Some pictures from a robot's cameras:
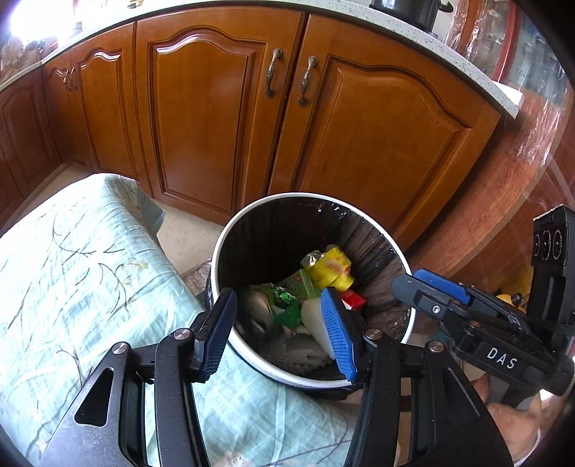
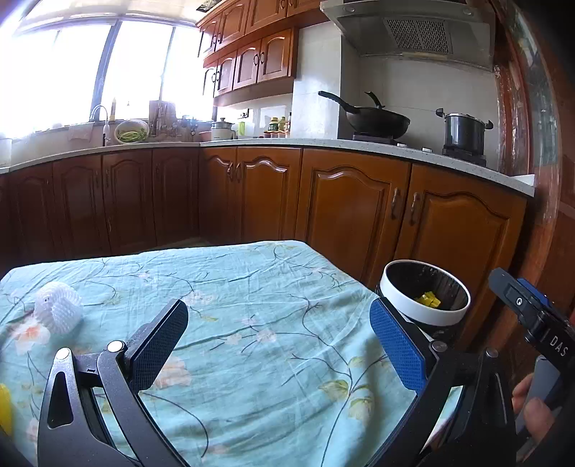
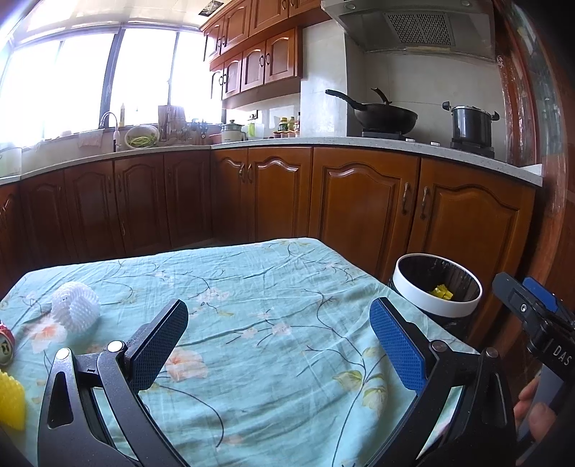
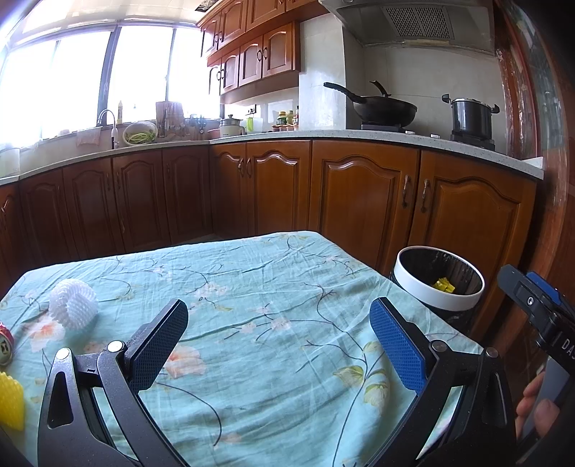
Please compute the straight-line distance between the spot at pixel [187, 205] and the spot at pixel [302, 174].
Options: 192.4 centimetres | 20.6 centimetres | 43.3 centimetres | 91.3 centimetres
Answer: 91.3 centimetres
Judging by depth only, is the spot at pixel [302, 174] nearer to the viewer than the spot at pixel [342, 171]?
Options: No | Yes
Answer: No
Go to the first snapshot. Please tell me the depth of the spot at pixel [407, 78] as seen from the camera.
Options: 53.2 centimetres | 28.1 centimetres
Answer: 28.1 centimetres
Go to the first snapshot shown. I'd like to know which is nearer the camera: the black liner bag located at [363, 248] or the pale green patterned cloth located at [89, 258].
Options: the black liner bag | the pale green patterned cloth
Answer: the pale green patterned cloth
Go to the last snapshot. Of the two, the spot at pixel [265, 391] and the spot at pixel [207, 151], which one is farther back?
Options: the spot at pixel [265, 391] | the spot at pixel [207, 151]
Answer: the spot at pixel [207, 151]
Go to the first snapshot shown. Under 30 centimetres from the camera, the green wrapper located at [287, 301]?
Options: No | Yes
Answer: Yes
